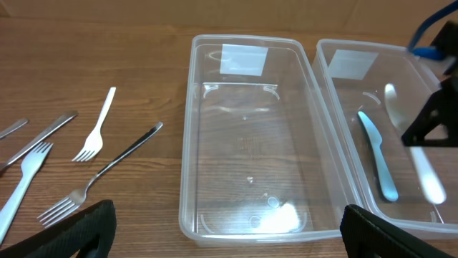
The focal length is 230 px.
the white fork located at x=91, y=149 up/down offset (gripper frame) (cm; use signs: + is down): 10.9
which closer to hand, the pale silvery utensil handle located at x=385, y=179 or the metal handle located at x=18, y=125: pale silvery utensil handle
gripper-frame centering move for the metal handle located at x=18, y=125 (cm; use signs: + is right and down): [-33.6, 8.2]
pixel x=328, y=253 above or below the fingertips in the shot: below
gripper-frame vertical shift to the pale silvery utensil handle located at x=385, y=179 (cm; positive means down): 15.3
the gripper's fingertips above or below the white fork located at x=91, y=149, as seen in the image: below
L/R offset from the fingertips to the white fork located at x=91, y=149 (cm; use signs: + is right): -20.9
